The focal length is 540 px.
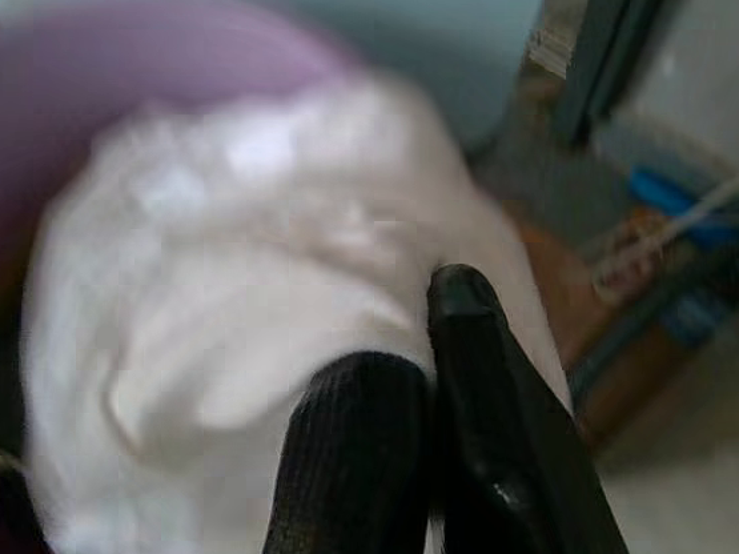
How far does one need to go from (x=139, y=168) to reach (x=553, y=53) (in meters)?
0.81

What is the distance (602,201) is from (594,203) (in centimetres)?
1.2

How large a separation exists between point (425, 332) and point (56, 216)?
0.29 m

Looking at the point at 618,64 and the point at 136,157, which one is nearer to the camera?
the point at 136,157

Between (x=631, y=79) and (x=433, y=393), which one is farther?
(x=631, y=79)

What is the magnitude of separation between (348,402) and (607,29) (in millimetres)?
806

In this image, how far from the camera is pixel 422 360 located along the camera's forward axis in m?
0.07

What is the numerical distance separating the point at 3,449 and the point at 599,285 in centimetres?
73.9

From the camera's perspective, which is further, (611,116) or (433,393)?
(611,116)

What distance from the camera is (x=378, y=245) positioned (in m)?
0.10

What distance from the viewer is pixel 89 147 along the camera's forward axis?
1.095 feet

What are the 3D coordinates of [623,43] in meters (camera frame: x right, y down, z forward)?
(0.355, -0.327, 0.731)

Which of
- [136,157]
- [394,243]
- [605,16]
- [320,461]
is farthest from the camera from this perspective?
[605,16]

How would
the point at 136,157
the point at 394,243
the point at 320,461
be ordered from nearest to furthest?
1. the point at 320,461
2. the point at 394,243
3. the point at 136,157

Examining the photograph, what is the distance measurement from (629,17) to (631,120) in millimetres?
173

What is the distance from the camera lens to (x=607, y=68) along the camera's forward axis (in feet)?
2.54

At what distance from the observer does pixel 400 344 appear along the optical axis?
2.72 inches

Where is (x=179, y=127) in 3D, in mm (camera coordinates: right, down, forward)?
(-100, -79, 279)

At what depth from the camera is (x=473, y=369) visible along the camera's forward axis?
0.215 feet

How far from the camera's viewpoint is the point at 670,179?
799 millimetres

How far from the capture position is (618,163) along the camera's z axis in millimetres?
844

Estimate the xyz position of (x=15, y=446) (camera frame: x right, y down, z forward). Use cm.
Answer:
(-16.9, 8.1, 25.9)

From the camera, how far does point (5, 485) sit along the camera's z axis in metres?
0.26
